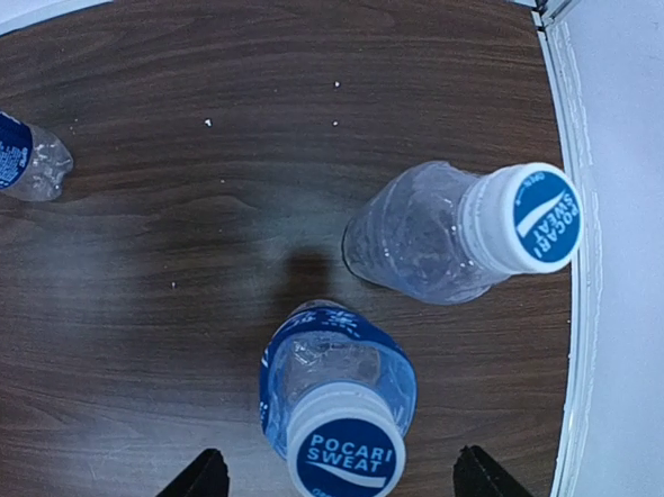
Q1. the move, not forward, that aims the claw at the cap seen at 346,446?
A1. right 1 millimetre; up 14 millimetres

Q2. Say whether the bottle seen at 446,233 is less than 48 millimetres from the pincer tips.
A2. no

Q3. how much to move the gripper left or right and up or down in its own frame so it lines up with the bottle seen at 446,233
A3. right 35 millimetres, up 48 millimetres

